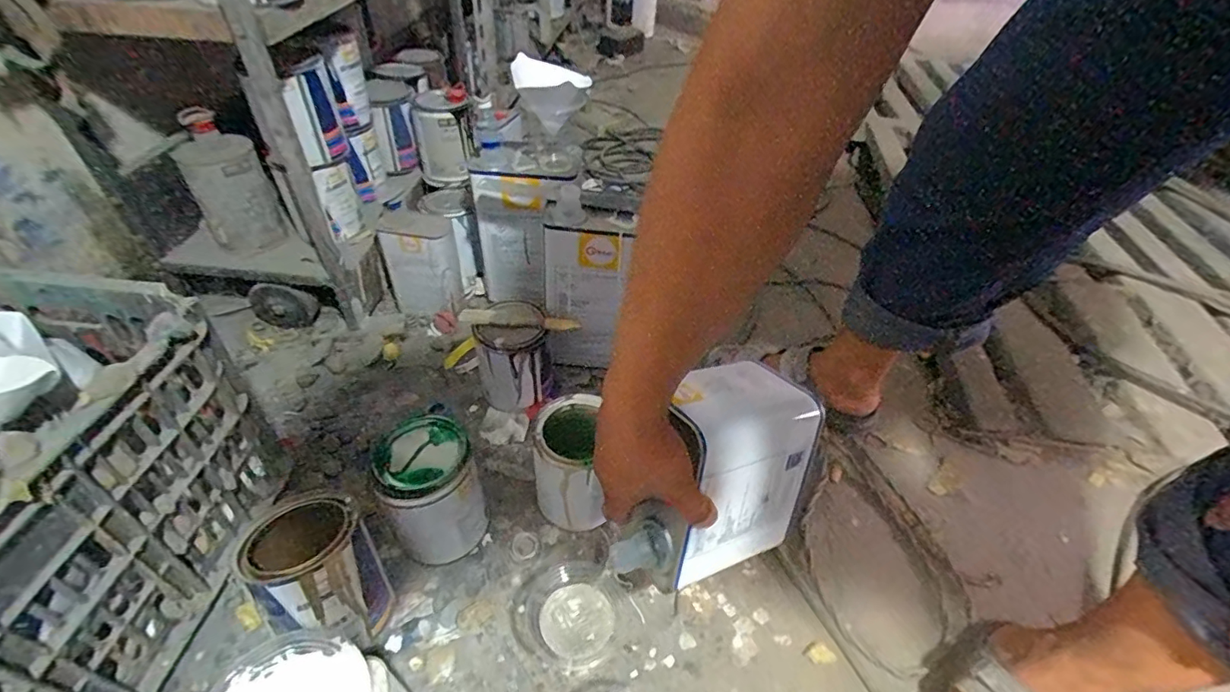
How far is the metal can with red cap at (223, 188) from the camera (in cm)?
80.8
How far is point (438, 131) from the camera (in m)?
0.935
